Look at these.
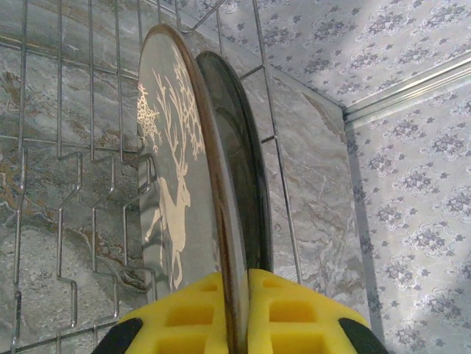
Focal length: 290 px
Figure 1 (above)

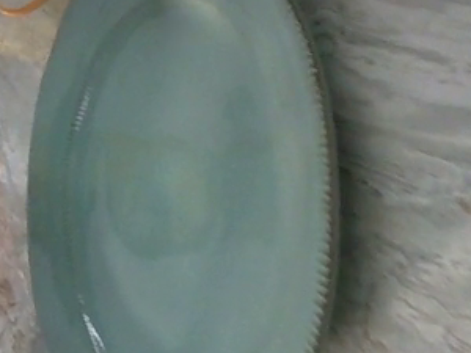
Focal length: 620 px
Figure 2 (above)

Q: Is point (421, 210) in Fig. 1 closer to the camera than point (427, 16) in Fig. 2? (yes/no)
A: no
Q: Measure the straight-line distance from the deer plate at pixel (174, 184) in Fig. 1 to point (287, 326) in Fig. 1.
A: 115 mm
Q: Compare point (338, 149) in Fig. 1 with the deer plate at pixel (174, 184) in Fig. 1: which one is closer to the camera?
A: the deer plate at pixel (174, 184) in Fig. 1
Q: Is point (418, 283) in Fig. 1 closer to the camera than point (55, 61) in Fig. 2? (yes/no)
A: no
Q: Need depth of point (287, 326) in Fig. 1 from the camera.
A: 60 mm
